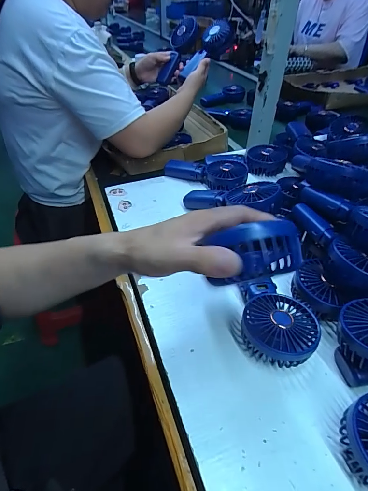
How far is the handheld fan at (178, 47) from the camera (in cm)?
82.6
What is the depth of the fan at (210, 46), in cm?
77.4
